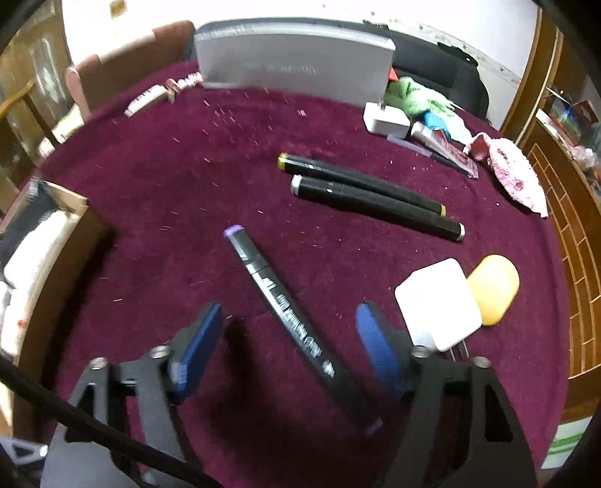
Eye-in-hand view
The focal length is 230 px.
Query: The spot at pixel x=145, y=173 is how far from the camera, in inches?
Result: 7.4 in.
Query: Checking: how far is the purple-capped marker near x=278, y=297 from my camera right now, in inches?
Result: 4.7 in.
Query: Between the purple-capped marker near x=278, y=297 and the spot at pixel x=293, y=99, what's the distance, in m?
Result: 0.259 m.
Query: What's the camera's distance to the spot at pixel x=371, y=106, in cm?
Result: 21.6 cm.
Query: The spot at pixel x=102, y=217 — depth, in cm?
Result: 16.2 cm.
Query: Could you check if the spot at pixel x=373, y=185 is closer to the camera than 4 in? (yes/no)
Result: No.
